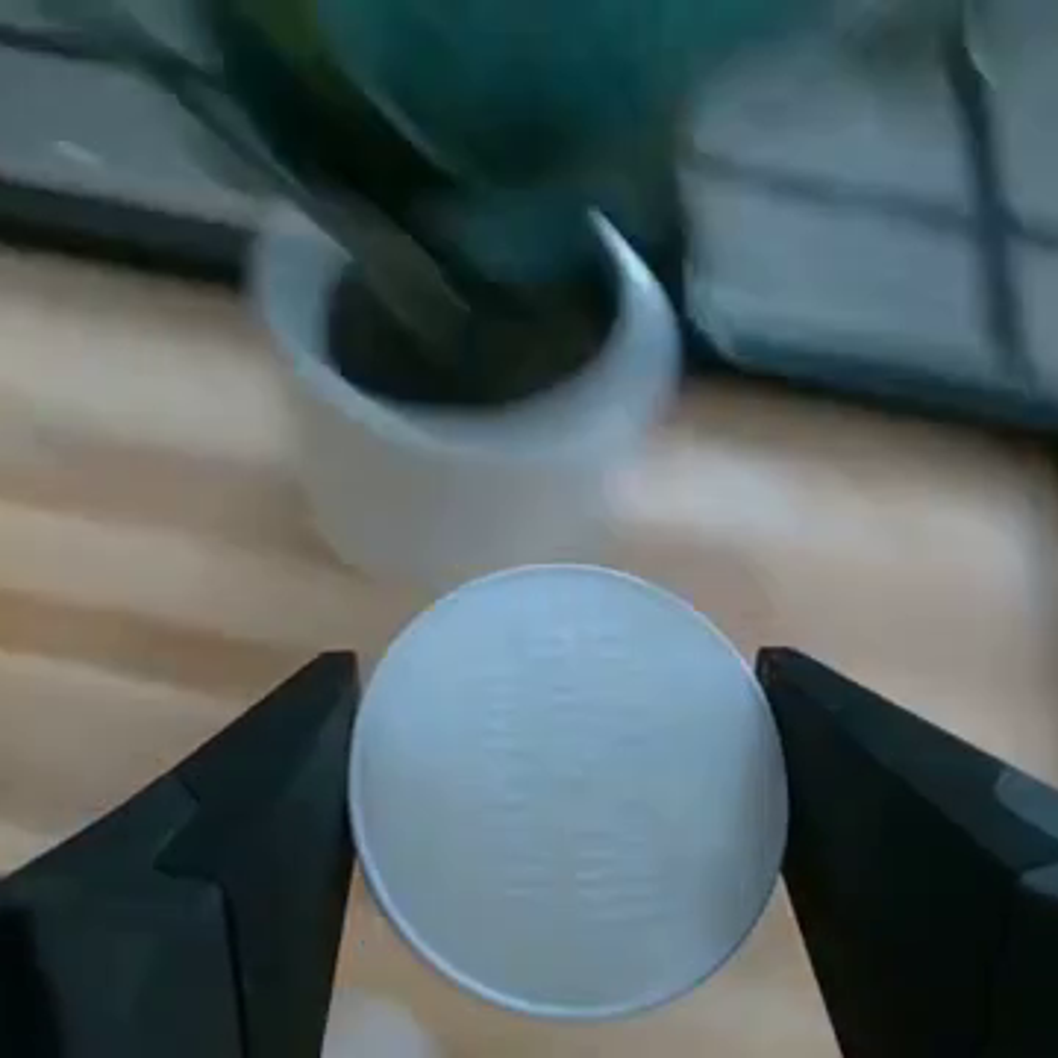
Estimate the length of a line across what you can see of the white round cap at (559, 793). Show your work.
True size ≈ 4.0 cm
Edge pixels: (351, 793), (786, 793)
Size in the image = 786 - 351 = 435 px
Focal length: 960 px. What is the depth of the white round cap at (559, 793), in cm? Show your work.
Distance = focal length * true size / size in the image = 960 * 4.0 / 435 = 8.8 cm
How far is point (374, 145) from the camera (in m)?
0.170
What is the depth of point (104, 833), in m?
0.066
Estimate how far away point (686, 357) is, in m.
0.326
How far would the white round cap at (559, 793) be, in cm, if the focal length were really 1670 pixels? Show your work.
Distance = focal length * true size / size in the image = 1670 * 4.0 / 435 = 15.4 cm
